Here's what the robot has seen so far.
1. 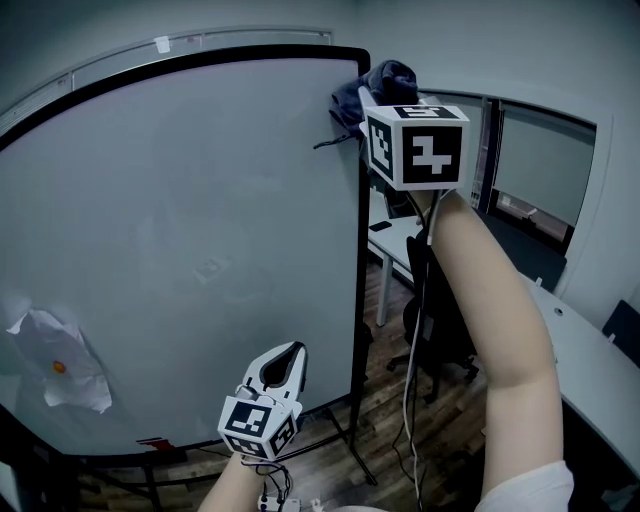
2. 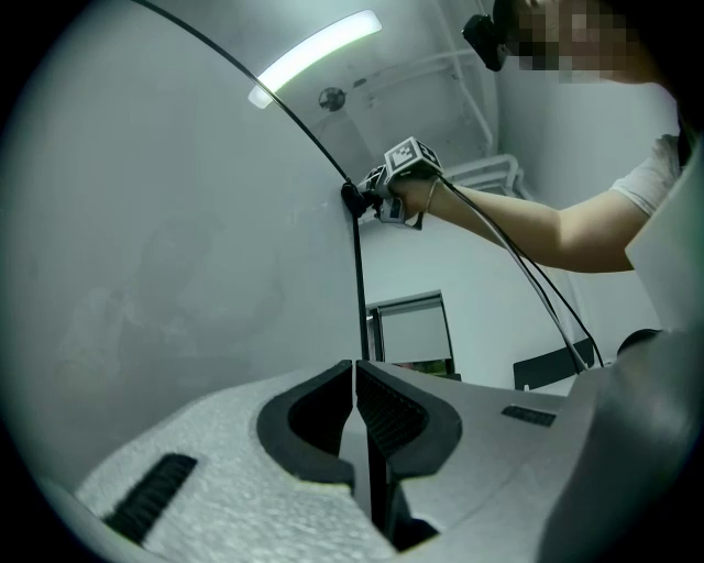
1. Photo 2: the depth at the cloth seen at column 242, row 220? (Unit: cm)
13.7 centimeters
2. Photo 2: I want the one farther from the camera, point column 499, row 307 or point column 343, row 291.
Point column 499, row 307
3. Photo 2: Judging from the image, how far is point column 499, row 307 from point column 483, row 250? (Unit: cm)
60.8 centimeters
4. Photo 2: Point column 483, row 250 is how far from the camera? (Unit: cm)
144.9 centimeters
